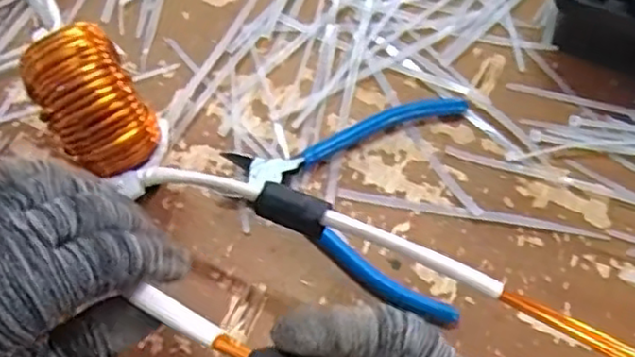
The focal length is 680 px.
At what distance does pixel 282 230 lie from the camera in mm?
383

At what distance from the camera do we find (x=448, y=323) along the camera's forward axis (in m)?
0.36

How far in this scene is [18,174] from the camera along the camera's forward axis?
0.899 feet

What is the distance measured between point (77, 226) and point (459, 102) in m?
0.25

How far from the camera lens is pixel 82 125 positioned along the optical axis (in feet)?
1.05

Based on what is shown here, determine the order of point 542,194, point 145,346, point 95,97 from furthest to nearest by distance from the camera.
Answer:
point 542,194 → point 145,346 → point 95,97

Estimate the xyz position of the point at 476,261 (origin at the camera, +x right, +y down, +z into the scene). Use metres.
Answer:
(0.088, 0.046, 0.377)

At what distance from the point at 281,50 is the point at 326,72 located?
0.03m

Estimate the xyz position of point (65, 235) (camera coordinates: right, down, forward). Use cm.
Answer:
(-9.2, 2.1, 24.8)

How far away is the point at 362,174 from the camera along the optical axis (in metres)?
0.40

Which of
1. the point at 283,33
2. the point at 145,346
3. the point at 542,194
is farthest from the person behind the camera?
the point at 283,33

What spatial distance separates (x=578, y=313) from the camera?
36.4 centimetres

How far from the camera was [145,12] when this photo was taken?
446 millimetres

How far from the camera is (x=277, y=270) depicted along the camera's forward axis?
14.72 inches

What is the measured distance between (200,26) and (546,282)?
0.866 ft

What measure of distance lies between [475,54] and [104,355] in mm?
289

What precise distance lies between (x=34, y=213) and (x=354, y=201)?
187mm

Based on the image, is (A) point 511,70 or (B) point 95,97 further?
(A) point 511,70

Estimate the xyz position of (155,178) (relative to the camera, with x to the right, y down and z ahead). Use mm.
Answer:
(-79, 0, 331)

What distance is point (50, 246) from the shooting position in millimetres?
244

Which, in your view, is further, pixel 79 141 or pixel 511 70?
pixel 511 70

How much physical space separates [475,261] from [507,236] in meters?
0.02
